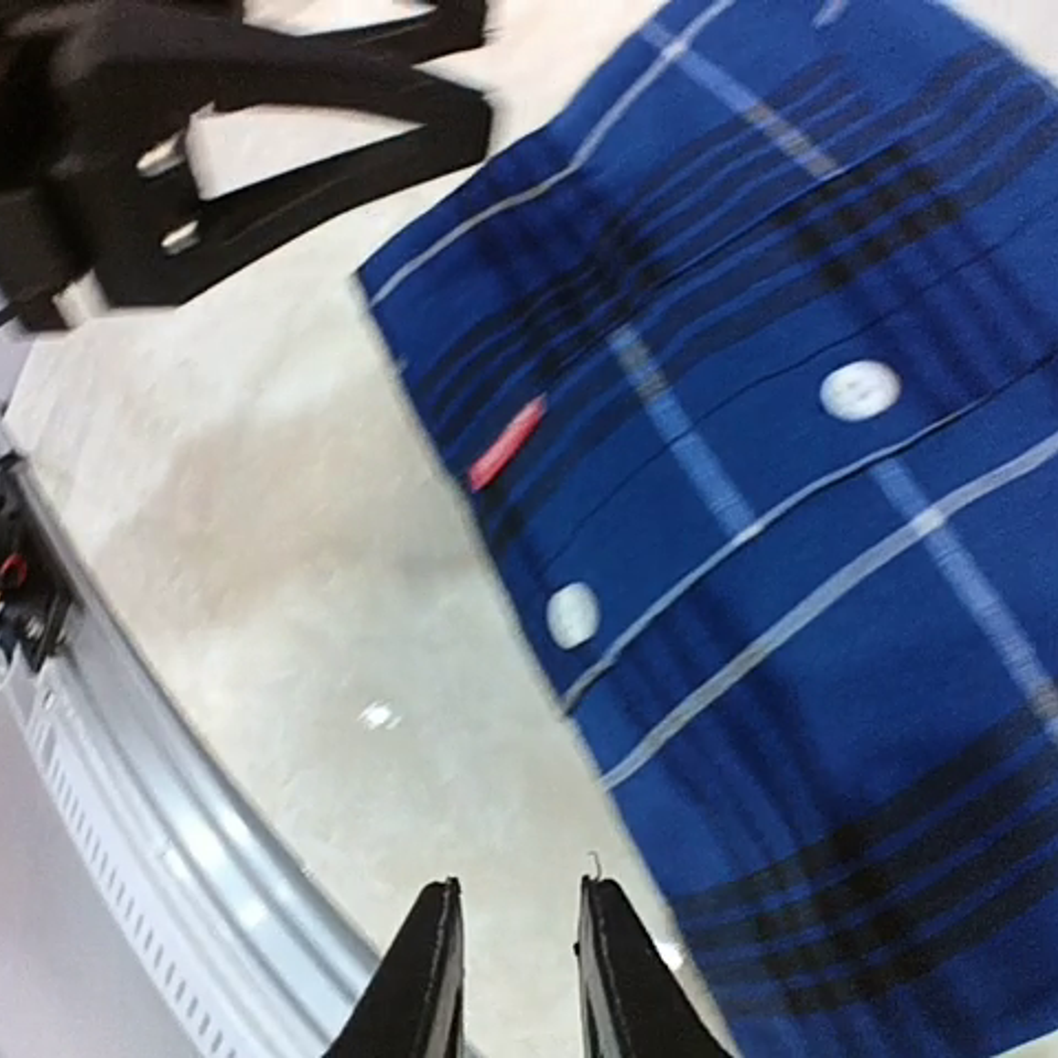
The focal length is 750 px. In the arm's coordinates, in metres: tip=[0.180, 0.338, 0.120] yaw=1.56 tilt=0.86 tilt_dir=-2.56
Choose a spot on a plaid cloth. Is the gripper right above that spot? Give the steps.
Plaid cloth: pixel (887, 695)
Where the gripper would land: (693, 834)
Error right in the picture: about 0.043 m
Error up in the picture: about 0.026 m
Picture right, in the arm's axes = (cos(yaw), sin(yaw)) = (cos(1.56), sin(1.56)) = (0.011, 1.000)
Picture up, in the arm's axes = (-sin(yaw), cos(yaw)) = (-1.000, 0.011)
Move = error right * picture right + error up * picture up = 0.043 * (0.011, 1.000) + 0.026 * (-1.000, 0.011) = (-0.026, 0.043) m
New position = tip + move = (0.180, 0.338) + (-0.026, 0.043) = (0.154, 0.381) m
Length of the move = sqrt((-0.026)^2 + 0.043^2) = 0.050 m
Lined up (within 0.02 m)? 0.050 >= 0.02, so no
